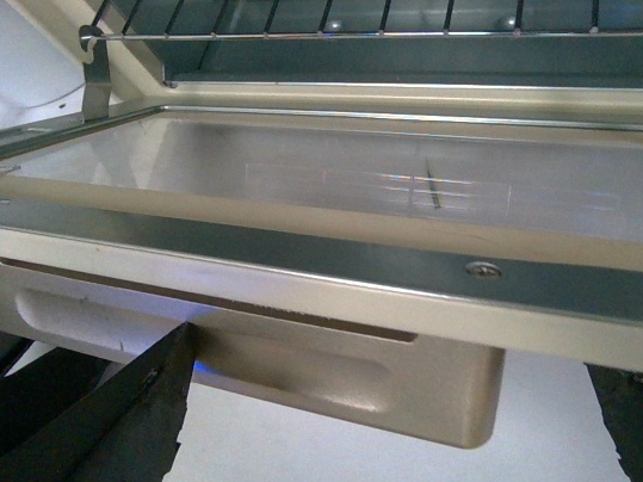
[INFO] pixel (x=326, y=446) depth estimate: 8.3 inches.
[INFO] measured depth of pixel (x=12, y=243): 3.7 inches.
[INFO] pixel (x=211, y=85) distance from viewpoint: 9.7 inches.
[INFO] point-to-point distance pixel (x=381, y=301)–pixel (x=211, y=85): 8.1 inches.
